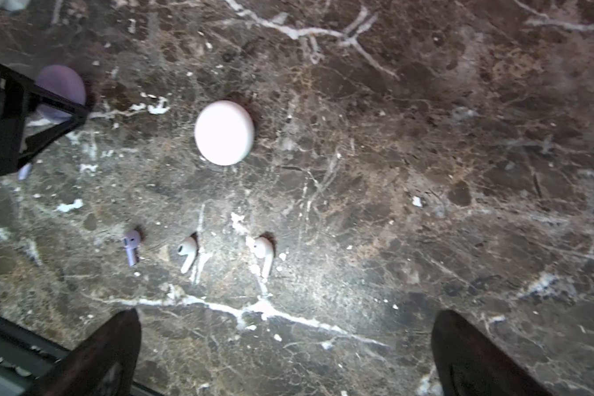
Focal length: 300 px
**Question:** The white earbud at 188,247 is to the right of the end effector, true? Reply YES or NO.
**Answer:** NO

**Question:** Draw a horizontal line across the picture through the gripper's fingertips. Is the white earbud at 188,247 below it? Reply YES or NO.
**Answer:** NO.

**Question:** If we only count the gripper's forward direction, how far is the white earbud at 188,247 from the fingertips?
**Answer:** Something like 0.142 m.

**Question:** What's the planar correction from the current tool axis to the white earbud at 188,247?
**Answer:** It's 0.088 m to the left and 0.102 m down.

